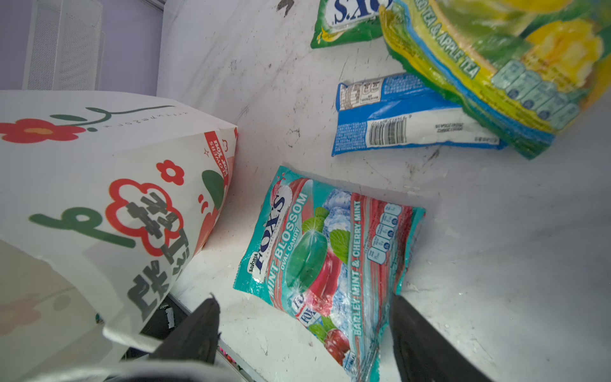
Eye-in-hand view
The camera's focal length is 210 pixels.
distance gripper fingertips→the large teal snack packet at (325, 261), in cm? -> roughly 8 centimeters
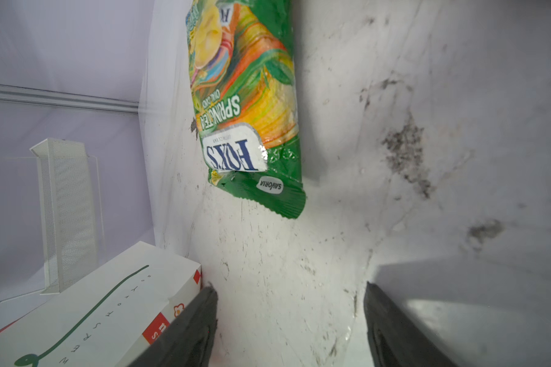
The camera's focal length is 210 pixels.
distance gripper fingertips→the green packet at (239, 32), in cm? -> roughly 13 centimeters
